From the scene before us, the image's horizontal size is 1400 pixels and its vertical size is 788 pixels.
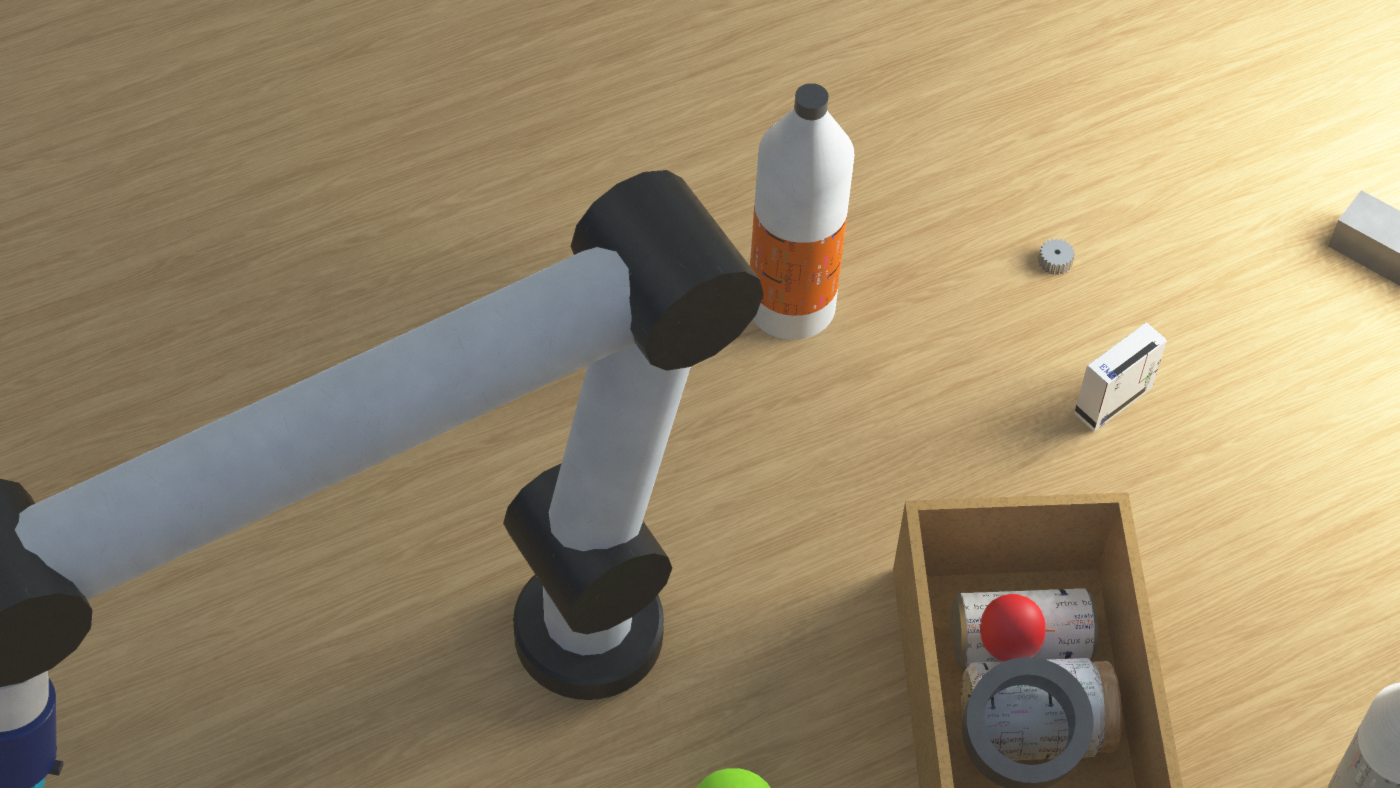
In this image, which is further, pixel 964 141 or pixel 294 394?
pixel 964 141

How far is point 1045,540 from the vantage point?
7.524 feet

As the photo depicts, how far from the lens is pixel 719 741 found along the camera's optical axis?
223.5 cm

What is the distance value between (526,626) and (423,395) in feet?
1.547

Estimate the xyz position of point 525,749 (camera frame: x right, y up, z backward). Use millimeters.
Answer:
(-153, -313, -2225)

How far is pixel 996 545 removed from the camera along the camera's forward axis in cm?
229.5

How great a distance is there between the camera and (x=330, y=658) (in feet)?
7.449

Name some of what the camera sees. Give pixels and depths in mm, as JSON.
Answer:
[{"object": "box", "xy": [1120, 376], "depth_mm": 2376}, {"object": "gear", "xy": [1056, 256], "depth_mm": 2533}]

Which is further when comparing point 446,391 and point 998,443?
point 998,443

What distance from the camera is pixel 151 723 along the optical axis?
2.229 m

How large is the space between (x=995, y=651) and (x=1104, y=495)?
0.594 feet

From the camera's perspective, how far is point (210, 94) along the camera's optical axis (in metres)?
2.642

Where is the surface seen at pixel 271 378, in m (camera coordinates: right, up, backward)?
(-0.413, 0.015, -2.441)

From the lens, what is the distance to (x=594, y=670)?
87.87 inches

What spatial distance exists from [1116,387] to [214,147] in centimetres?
95.0

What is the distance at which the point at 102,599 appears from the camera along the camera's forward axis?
7.539 ft

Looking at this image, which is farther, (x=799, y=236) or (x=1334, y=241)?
(x=1334, y=241)

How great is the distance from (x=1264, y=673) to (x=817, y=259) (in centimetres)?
55.9
